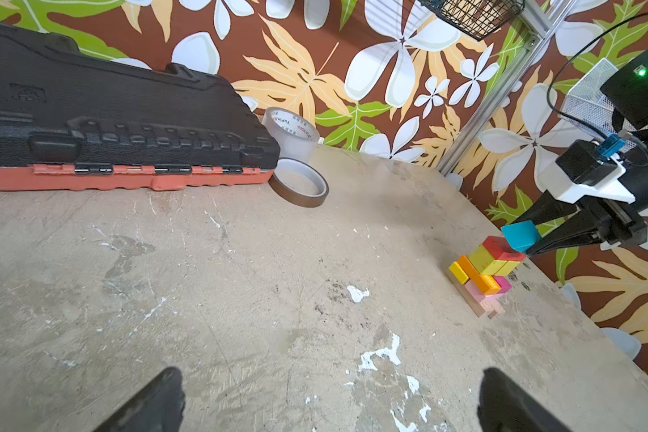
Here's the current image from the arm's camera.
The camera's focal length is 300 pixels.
<question>Can you tell me the distance from the gripper's fingers to the teal block at (521, 235) (mm)?</question>
<answer>359</answer>
<question>how far sideways is the tower at (486, 271) from the tool tip
I need it in mm.</question>
<answer>right 215</answer>
<question>how far do I still have to push forward to be even with the tower at (486, 271)
I need it in mm.</question>
<answer>268</answer>
